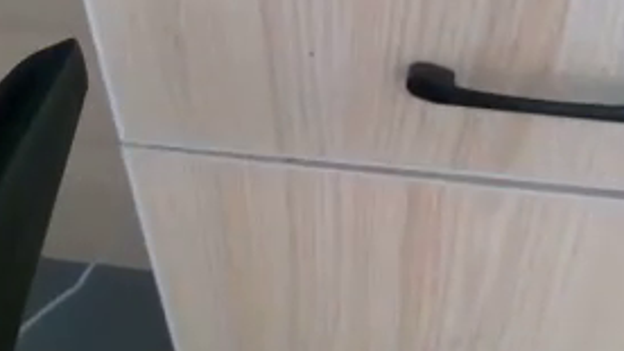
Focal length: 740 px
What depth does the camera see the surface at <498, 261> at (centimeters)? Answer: 45.6 centimeters
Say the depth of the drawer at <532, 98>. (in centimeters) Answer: 36.0 centimeters
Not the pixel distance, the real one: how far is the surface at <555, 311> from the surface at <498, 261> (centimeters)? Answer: 6.1 centimeters
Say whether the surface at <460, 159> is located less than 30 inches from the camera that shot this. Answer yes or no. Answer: yes
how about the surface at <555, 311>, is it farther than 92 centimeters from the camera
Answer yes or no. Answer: no
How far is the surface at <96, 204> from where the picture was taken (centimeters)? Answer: 117.8 centimeters
